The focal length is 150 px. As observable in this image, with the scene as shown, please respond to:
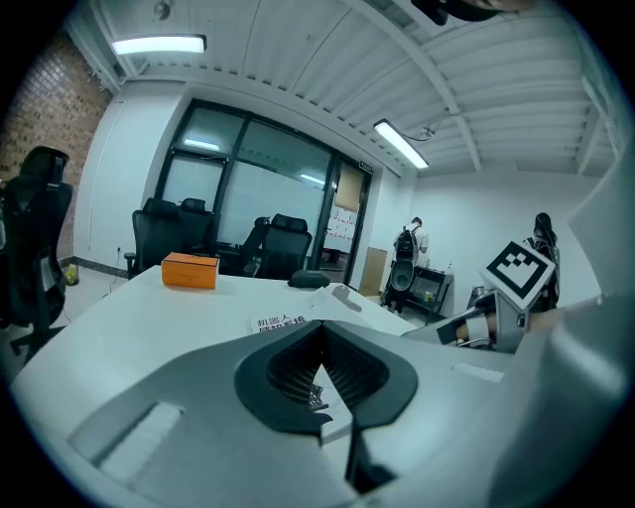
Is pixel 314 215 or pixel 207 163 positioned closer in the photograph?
pixel 207 163

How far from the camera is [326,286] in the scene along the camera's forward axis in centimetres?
59.1

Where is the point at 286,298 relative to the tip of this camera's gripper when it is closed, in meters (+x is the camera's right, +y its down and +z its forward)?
(-0.108, 0.090, 0.319)

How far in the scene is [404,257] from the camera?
2017 millimetres

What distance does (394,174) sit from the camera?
2840 millimetres

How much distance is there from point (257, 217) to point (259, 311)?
6.672 ft

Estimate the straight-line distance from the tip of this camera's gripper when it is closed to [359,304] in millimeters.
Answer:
440

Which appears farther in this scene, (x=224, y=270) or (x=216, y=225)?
(x=216, y=225)

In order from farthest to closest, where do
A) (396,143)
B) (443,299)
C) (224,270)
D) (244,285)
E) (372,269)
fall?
(372,269) > (443,299) > (396,143) > (224,270) > (244,285)

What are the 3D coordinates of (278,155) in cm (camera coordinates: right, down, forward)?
(-64.4, -149.0, 206.1)

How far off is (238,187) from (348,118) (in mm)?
1987

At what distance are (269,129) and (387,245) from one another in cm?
305.5

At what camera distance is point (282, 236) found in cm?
143.7

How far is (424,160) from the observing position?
179.6 centimetres

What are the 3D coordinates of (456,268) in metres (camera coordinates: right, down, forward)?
(2.319, 0.305, 1.991)

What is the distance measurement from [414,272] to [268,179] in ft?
8.393

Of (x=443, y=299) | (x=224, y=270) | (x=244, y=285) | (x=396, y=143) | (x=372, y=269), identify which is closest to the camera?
(x=244, y=285)

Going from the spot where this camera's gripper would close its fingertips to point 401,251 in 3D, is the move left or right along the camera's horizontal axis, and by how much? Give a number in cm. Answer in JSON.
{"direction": "right", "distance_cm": 119.6}

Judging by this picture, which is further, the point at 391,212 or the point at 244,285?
the point at 391,212

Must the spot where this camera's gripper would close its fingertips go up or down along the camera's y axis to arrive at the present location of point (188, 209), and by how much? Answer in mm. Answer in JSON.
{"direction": "up", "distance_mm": 553}

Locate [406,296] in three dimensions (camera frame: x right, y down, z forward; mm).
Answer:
(1315, 696, 2029)

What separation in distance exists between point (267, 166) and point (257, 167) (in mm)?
152

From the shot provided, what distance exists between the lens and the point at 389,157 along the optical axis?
8.402ft

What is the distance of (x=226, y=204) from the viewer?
73.06 inches

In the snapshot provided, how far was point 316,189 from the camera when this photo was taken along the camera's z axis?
96.81 inches

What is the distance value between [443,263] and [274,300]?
2938 mm

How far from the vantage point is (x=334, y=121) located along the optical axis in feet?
6.298
